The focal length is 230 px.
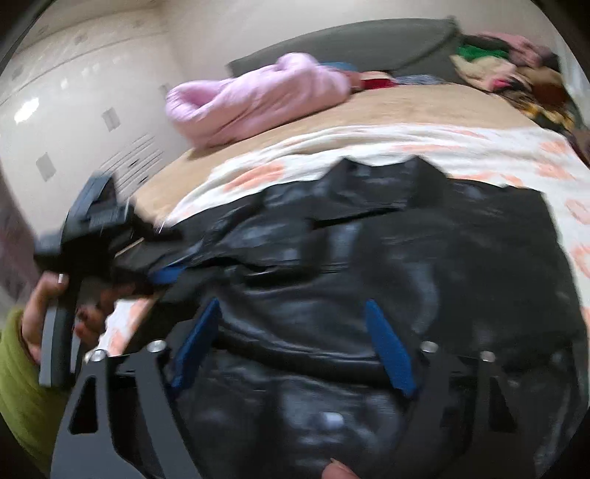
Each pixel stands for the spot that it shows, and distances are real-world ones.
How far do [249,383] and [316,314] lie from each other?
7.5 cm

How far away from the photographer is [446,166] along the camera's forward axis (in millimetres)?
296

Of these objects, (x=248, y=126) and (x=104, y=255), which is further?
(x=248, y=126)

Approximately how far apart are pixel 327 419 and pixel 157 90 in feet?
9.625

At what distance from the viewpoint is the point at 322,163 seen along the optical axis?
41.1 centimetres

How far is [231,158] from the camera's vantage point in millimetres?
650

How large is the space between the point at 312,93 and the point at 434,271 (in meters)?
0.963

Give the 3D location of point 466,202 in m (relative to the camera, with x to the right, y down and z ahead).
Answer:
(0.196, -0.046, 0.199)

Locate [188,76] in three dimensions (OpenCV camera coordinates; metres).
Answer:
(-1.301, -2.064, 2.020)

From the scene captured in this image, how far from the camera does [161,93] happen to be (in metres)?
1.844

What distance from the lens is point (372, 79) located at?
116.4 centimetres

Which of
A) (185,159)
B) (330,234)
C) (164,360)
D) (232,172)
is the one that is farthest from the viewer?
(185,159)

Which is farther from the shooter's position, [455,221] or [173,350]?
[455,221]

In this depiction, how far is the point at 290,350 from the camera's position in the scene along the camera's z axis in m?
0.149

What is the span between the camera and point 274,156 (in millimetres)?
491

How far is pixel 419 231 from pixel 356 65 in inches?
73.37

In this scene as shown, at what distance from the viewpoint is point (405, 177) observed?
0.890 ft

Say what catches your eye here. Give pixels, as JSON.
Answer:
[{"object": "green sleeve", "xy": [18, 383]}]
